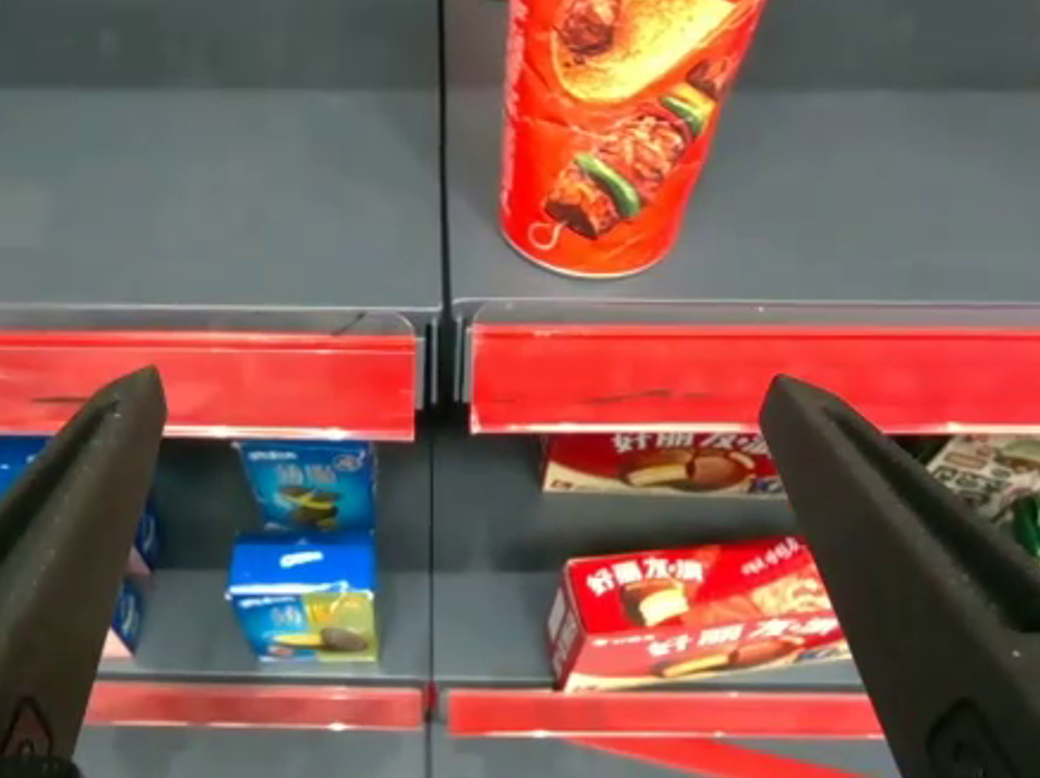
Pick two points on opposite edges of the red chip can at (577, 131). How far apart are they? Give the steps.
Real span ≈ 6.5 cm
Endpoints: (503, 129), (712, 136)
Span in the image = √((712 − 503)² + (136 − 129)²) = 209 px
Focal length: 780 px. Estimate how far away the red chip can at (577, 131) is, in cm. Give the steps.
Distance from the camera = focal length × real span ÷ span in the image = 780 × 6.5 ÷ 209 = 24.3 cm
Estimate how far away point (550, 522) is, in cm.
68.9
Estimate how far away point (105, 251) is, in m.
0.293
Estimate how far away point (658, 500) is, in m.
0.702
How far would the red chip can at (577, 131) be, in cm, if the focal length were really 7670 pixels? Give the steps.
Distance from the camera = focal length × real span ÷ span in the image = 7670 × 6.5 ÷ 209 = 238.5 cm
